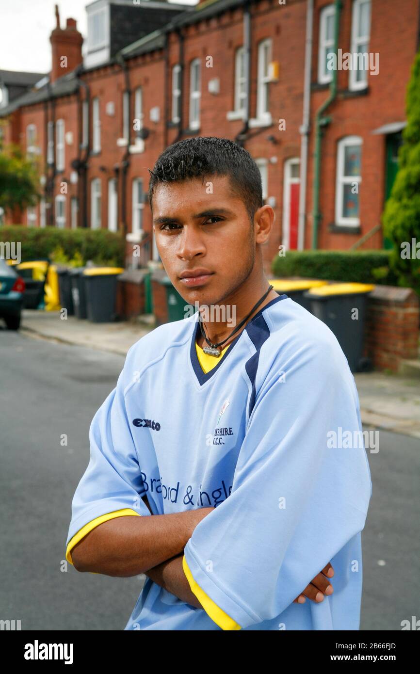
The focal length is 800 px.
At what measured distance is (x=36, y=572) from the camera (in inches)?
187

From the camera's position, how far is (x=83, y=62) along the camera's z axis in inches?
1435

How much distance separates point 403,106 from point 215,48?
8911 mm

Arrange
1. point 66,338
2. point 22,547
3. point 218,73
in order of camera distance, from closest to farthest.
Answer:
point 22,547 < point 66,338 < point 218,73

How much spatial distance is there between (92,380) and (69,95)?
27.4 metres

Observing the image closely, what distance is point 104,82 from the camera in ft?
107

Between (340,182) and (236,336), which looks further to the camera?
(340,182)

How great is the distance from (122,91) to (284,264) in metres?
18.0

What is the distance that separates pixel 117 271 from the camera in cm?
1888

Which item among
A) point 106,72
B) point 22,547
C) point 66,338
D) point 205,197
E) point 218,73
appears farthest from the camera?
point 106,72

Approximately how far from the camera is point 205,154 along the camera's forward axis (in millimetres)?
1730

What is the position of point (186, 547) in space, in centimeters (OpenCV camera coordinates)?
(-5, 44, 166)

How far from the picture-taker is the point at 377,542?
531 cm

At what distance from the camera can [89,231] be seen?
27.2 metres

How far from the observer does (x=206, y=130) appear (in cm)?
2519

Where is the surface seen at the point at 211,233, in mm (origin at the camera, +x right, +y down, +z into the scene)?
(3, -227, 1763)

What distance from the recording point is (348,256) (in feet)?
49.2

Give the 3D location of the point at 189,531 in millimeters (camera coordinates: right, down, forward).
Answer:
(-45, 421, 1733)

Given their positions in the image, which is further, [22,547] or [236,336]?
[22,547]

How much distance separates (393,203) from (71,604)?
10356mm

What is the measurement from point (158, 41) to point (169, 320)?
16551 mm

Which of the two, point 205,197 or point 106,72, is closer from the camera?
point 205,197

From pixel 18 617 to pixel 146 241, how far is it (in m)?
23.9
